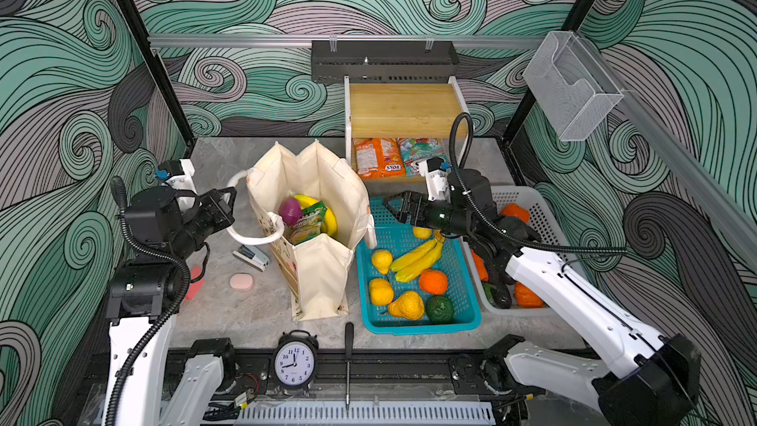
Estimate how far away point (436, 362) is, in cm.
78.1
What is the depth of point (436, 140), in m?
0.97
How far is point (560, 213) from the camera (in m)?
1.00
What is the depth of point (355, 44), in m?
0.95
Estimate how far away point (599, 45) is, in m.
0.86
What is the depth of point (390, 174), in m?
0.91
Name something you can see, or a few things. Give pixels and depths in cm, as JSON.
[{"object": "black alarm clock", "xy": [295, 357], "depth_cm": 75.1}, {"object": "orange tangerine", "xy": [432, 281], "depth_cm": 83.3}, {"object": "yellow lemon", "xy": [382, 260], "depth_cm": 88.4}, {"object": "green avocado", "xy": [439, 307], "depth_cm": 79.7}, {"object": "yellow pear front", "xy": [409, 304], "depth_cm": 79.3}, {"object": "yellow orange bottom", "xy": [382, 293], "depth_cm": 82.0}]
